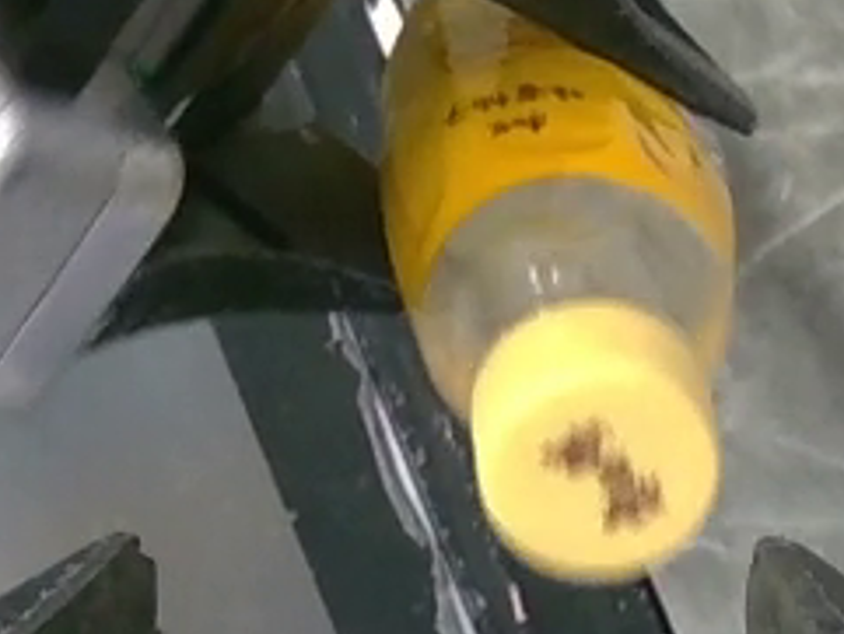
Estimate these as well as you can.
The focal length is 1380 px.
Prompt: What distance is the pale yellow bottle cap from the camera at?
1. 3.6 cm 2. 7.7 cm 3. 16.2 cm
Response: 3

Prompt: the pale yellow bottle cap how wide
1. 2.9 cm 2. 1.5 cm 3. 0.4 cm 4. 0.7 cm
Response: 1

